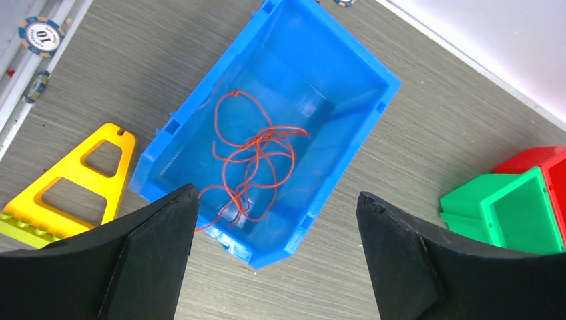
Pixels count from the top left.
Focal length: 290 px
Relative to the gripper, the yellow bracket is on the left.
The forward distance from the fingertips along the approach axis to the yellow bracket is 5.0 cm.
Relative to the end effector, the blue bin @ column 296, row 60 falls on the right.
